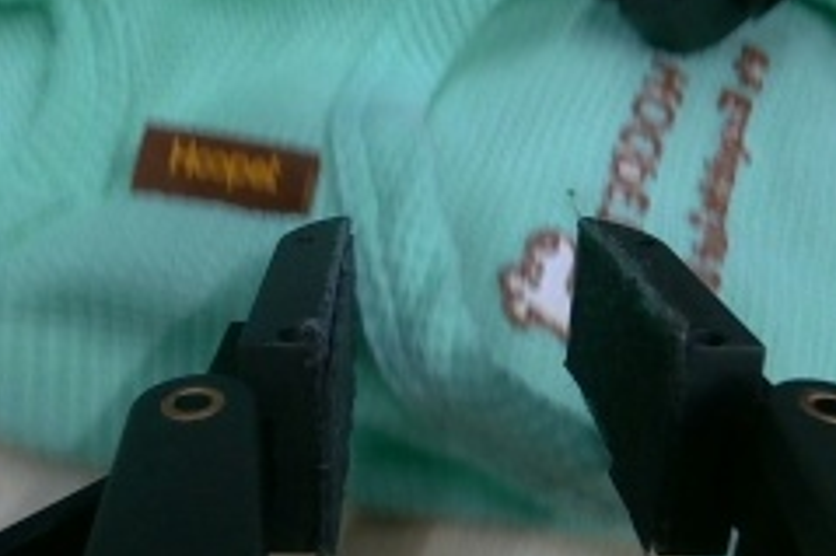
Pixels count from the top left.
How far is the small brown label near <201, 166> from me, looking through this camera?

Roughly 11.8 centimeters.

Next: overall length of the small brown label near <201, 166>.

I'd say 2.7 centimeters.

